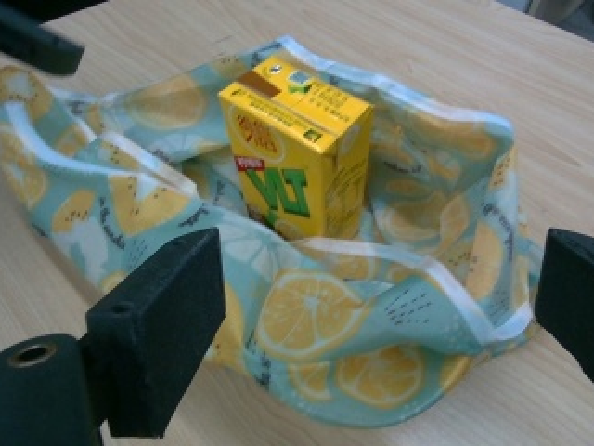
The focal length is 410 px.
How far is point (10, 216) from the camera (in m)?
0.28
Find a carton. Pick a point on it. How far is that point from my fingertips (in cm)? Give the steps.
Where the fingertips would meet: pixel (378, 246), depth ≈ 11.2 cm
Carton: pixel (297, 140), depth ≈ 17.4 cm
Forward = object depth - fingertip depth = 17.4 - 11.2 = 6.2 cm
Right of the fingertips ≈ -3.0 cm
Down from the fingertips ≈ -4.2 cm
Straight-line distance = sqrt(forward^2 + right^2 + down^2) = sqrt(6.2^2 + (-3.0)^2 + (-4.2)^2) = 8.1 cm
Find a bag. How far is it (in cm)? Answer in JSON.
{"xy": [325, 314], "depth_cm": 17.0}
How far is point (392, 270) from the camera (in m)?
0.21
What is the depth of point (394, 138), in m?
0.25
